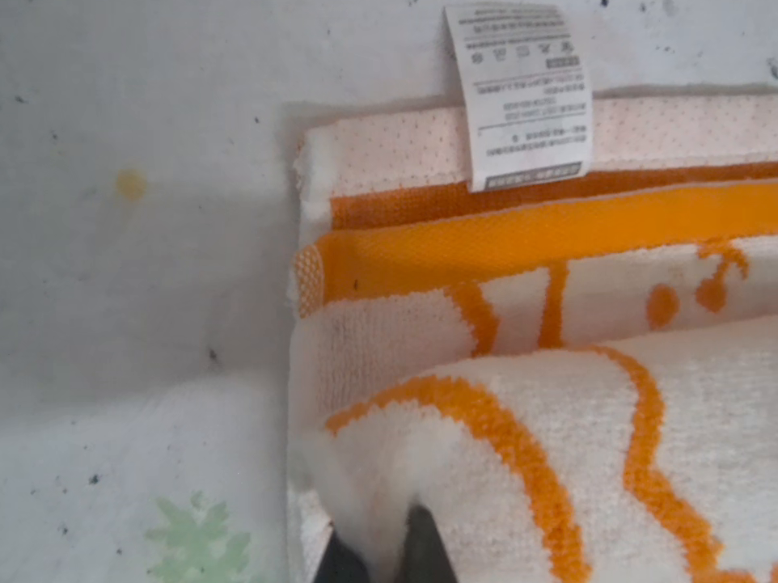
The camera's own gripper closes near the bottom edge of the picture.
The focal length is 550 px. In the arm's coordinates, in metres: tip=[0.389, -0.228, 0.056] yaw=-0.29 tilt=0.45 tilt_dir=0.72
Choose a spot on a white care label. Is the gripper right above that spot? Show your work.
White care label: at (516, 52)
Spot straight below the gripper: (340, 442)
Gap right in the image ≈ 0.041 m
Gap up in the image ≈ 0.087 m
Image right, in the arm's axes = (cos(yaw), sin(yaw)) = (cos(-0.29), sin(-0.29)) = (0.958, -0.286)
Image up, in the arm's axes = (-sin(yaw), cos(yaw)) = (0.286, 0.958)
Move = gap right × image right + gap up × image up = 0.041 × (0.958, -0.286) + 0.087 × (0.286, 0.958) = (0.064, 0.072) m
Goal = tip + move = (0.389, -0.228) + (0.064, 0.072) = (0.453, -0.156) m
Distance to move = √(0.064² + 0.072²) = 0.096 m
Lined up (within 0.02 m)? 0.096 ≥ 0.02, so no
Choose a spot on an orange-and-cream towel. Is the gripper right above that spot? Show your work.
Orange-and-cream towel: at (721, 389)
Spot straight below the gripper: (340, 442)
Gap right in the image ≈ 0.075 m
Gap up in the image ≈ 0.019 m
Image right, in the arm's axes = (cos(yaw), sin(yaw)) = (cos(-0.29), sin(-0.29)) = (0.958, -0.286)
Image up, in the arm's axes = (-sin(yaw), cos(yaw)) = (0.286, 0.958)
Move = gap right × image right + gap up × image up = 0.075 × (0.958, -0.286) + 0.019 × (0.286, 0.958) = (0.077, -0.003) m
Goal = tip + move = (0.389, -0.228) + (0.077, -0.003) = (0.466, -0.231) m
Distance to move = √(0.077² + (-0.003)²) = 0.077 m
Lined up (within 0.02 m)? 0.077 ≥ 0.02, so no
